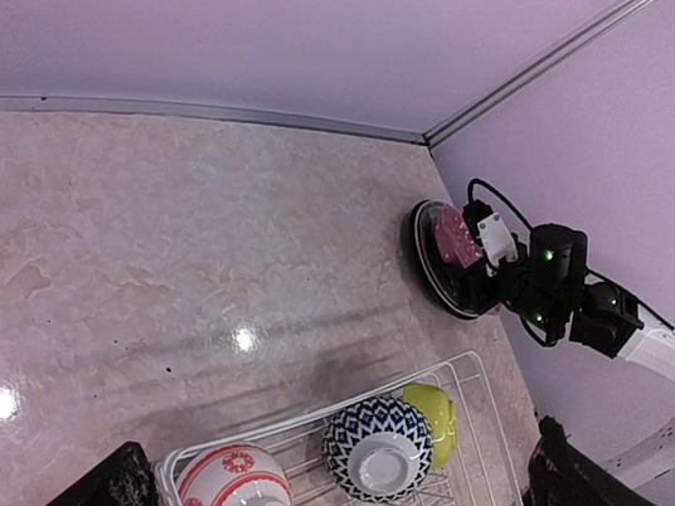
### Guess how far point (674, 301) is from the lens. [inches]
It's roughly 26.2 in from the lens.

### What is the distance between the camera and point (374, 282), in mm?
635 mm, roughly.

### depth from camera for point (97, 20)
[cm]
It's about 36.3 cm away.

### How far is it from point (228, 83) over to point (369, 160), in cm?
Roughly 29.2 cm.

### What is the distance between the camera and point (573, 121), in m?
Close to 0.768 m.

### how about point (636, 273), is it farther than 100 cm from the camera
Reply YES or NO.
NO

